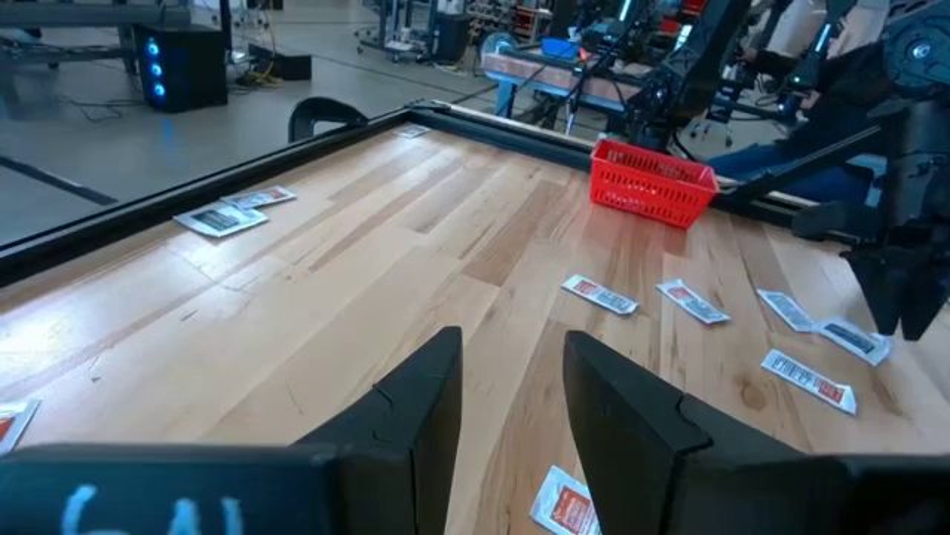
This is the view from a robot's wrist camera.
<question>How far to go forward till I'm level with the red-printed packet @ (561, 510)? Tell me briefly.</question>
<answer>Estimated 88 mm.</answer>
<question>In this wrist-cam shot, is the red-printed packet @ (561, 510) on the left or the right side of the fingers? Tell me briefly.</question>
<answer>That's right.</answer>
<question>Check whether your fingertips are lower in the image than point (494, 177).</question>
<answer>Yes.</answer>
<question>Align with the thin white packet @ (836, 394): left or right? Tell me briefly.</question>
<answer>Right, judging by the image.</answer>
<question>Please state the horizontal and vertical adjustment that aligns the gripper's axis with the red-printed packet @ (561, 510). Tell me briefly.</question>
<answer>Move the gripper 31 mm right and 138 mm down.</answer>
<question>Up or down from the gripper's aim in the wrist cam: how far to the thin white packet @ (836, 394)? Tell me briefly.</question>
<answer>Jog 153 mm down.</answer>
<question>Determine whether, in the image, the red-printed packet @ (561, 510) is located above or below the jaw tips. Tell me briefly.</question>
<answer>In the image, the red-printed packet @ (561, 510) is below the jaw tips.</answer>
